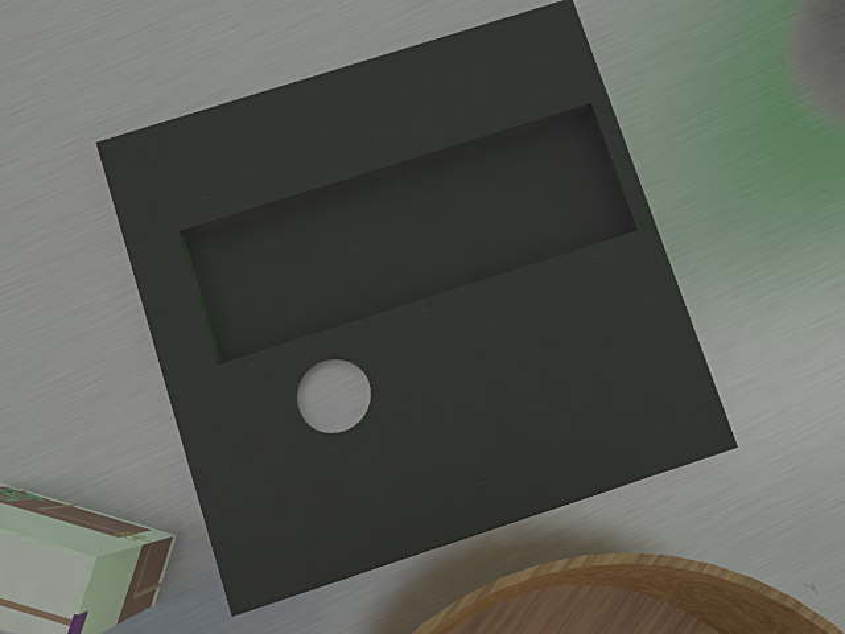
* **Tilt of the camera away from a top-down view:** 9 deg
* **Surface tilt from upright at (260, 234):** 90 deg
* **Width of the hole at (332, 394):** 2.5 cm
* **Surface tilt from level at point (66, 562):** 0 deg
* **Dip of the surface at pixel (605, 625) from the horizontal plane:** 0 deg
